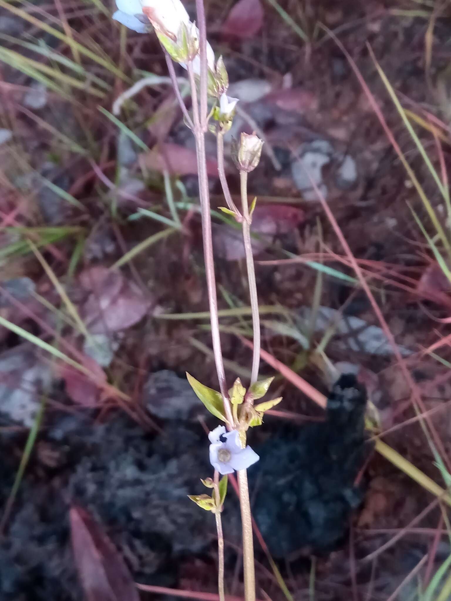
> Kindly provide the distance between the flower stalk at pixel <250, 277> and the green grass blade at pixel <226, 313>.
Around 58 millimeters.
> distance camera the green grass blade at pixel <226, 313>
Looks like 242 millimeters.
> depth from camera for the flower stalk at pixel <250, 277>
Its depth is about 186 millimeters.
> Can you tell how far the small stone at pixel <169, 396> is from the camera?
I'd estimate 238 millimeters.
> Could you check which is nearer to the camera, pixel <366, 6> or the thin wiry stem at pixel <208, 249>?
Should be the thin wiry stem at pixel <208, 249>.
